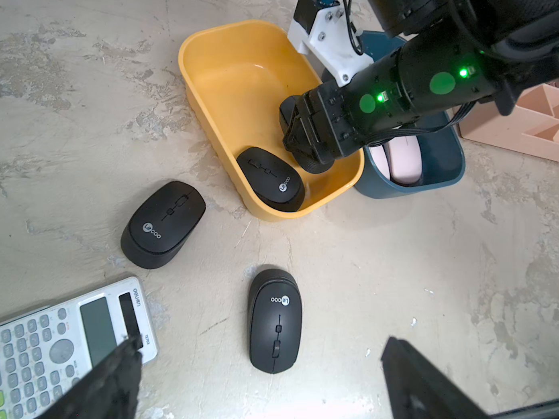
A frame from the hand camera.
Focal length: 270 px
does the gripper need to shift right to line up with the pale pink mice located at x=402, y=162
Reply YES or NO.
YES
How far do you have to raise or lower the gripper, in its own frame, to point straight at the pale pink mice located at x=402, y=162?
Down: 42 mm.
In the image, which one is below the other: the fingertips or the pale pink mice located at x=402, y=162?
The fingertips.
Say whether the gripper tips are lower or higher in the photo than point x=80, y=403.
Higher.
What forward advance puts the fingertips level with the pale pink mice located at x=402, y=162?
311 mm.
